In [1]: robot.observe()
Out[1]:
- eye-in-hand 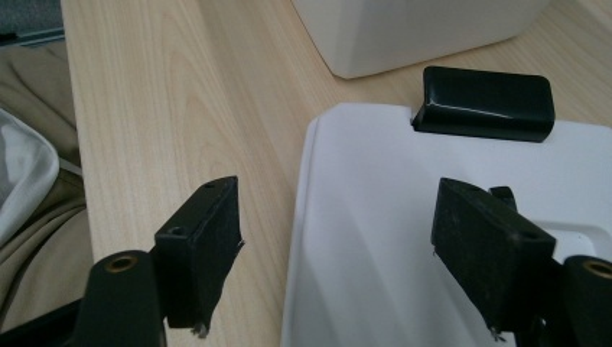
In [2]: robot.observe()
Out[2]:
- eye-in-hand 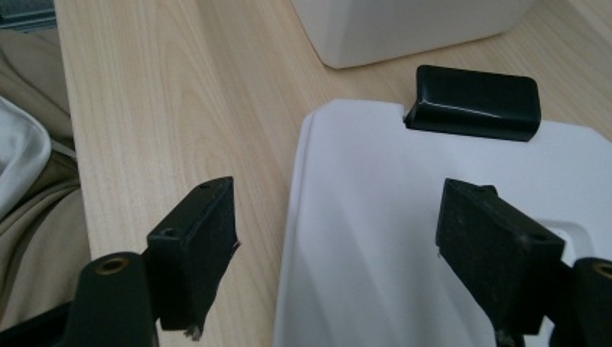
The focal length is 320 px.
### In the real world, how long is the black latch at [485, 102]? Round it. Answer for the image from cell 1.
About 0.07 m

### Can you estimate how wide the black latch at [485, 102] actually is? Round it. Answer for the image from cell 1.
About 0.03 m

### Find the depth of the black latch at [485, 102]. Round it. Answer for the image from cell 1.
About 0.16 m

